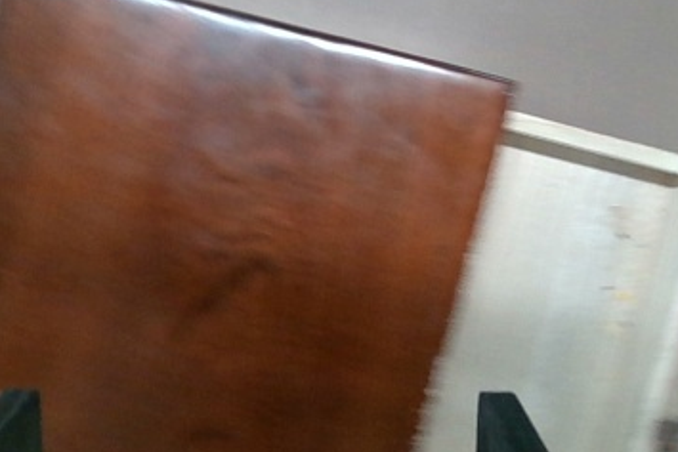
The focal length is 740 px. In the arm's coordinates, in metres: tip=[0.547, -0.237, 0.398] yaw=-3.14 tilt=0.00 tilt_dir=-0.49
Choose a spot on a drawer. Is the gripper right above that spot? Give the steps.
Drawer: at (589, 319)
Where the gripper would land: (288, 228)
Gap right in the picture: about 0.184 m
Gap up in the picture: about -0.081 m
Picture right, in the arm's axes = (cos(yaw), sin(yaw)) = (cos(-3.14), sin(-3.14)) = (-1.000, -0.002)
Picture up, in the arm's axes = (-sin(yaw), cos(yaw)) = (0.002, -1.000)
Move = gap right * picture right + gap up * picture up = 0.184 * (-1.000, -0.002) + (-0.081) * (0.002, -1.000) = (-0.184, 0.081) m
Target = tip + move = (0.547, -0.237) + (-0.184, 0.081) = (0.363, -0.156) m
Length of the move = sqrt((-0.184)^2 + 0.081^2) = 0.201 m
Lined up (within 0.02 m)? 0.201 >= 0.02, so no
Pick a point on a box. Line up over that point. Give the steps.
Box: at (207, 262)
Where the gripper would land: (288, 228)
Gap right in the picture: about -0.040 m
Gap up in the picture: about -0.016 m
Picture right, in the arm's axes = (cos(yaw), sin(yaw)) = (cos(-3.14), sin(-3.14)) = (-1.000, -0.002)
Picture up, in the arm's axes = (-sin(yaw), cos(yaw)) = (0.002, -1.000)
Move = gap right * picture right + gap up * picture up = -0.040 * (-1.000, -0.002) + (-0.016) * (0.002, -1.000) = (0.040, 0.016) m
Target = tip + move = (0.547, -0.237) + (0.040, 0.016) = (0.587, -0.221) m
Length of the move = sqrt(0.040^2 + 0.016^2) = 0.043 m
Lined up to begin with (within 0.02 m)? 0.043 >= 0.02, so no
